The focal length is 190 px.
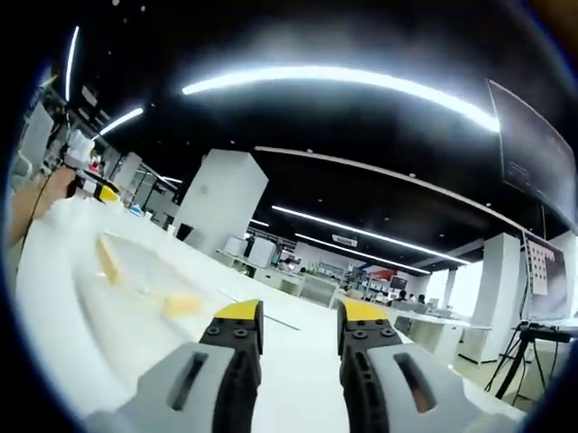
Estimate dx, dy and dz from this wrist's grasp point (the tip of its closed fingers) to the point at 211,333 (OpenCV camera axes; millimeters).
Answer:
(-49, -6, -62)

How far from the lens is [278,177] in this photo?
399.0cm

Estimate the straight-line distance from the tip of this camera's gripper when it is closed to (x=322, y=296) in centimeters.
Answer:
218.5

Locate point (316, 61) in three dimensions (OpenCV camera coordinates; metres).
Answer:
(0.165, -1.551, 1.390)

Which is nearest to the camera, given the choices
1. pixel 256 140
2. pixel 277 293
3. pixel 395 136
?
pixel 277 293

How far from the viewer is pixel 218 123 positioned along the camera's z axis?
2.79 metres

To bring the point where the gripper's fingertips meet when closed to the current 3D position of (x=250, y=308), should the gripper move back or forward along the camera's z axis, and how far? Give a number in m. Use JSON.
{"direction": "back", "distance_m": 0.034}

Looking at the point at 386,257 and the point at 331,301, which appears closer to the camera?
the point at 331,301

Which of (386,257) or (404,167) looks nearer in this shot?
(404,167)

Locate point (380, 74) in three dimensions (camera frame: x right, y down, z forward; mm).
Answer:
(759, -1364, 1280)

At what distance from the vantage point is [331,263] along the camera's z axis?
15.880 feet

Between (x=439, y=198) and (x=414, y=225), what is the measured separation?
1.20 m

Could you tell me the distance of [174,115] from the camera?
2.76m

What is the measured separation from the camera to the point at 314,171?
11.099ft

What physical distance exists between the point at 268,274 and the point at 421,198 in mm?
2780

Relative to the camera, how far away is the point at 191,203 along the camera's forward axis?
10.360 feet

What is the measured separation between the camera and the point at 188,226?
8.682 ft

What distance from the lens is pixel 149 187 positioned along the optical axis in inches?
165.50

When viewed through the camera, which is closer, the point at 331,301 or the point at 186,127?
the point at 331,301

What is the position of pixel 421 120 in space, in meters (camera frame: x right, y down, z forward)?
(1.346, -1.100, 1.585)

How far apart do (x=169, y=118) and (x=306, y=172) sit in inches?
124.76

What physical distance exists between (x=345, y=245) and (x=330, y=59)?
434.8 cm

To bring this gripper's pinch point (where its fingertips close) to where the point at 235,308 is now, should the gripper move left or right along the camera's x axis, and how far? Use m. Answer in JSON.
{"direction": "left", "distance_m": 0.046}

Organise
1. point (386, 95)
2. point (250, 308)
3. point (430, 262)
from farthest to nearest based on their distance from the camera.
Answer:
point (430, 262) → point (386, 95) → point (250, 308)

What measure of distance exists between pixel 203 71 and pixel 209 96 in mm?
500

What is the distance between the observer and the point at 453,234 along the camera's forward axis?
3.25 m

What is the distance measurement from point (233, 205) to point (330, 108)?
7.448ft
